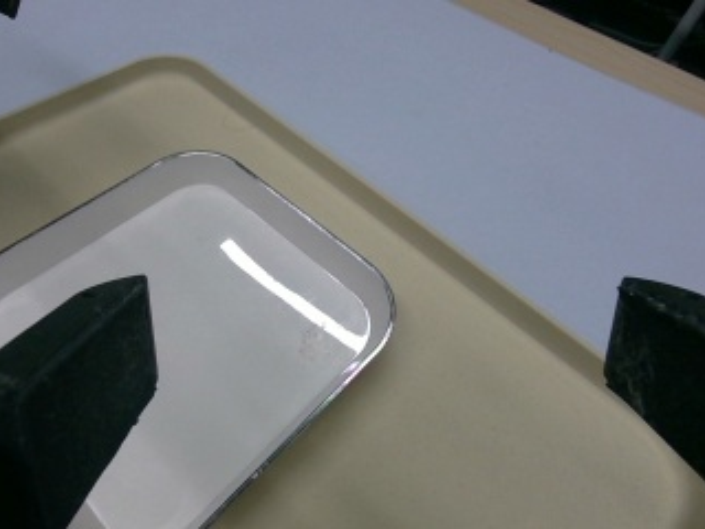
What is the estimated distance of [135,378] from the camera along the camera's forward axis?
82mm

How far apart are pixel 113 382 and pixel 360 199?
19.5 cm

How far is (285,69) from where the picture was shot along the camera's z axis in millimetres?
333

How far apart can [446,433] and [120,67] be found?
0.288 m

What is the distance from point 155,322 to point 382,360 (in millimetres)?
102

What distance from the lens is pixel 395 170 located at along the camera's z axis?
0.282m

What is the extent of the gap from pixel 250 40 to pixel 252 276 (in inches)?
8.33

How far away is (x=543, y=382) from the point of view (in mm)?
210

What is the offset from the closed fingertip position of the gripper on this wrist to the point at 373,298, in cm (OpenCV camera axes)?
(0.4, 1.0, 11.4)

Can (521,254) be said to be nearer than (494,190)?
Yes

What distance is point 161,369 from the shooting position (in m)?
0.199

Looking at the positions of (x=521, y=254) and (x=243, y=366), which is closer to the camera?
(x=243, y=366)

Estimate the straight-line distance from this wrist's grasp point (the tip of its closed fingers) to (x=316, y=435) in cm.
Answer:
10.0

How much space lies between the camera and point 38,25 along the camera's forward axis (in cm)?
34.0

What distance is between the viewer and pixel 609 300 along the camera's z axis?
24.1cm

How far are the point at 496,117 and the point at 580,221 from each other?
93mm

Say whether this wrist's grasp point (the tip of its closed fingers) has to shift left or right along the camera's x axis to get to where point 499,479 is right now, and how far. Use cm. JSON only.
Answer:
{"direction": "right", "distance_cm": 5.1}

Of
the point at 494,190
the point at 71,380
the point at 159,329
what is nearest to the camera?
the point at 71,380

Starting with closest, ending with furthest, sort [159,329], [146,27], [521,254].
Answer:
1. [159,329]
2. [521,254]
3. [146,27]

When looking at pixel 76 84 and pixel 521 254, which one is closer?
pixel 521 254

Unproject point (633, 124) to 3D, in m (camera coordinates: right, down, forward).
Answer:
(0.189, -0.094, 0.326)

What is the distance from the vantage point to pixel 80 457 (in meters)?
0.068

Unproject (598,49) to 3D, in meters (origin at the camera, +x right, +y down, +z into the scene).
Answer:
(0.206, -0.180, 0.405)

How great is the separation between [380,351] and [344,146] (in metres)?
0.137

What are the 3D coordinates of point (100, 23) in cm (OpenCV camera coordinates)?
(-18.8, -18.0, 34.8)

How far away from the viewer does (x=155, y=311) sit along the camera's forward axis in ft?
0.702

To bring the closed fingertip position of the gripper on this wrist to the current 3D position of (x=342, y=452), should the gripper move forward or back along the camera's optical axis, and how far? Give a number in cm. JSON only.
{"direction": "forward", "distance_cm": 7.4}
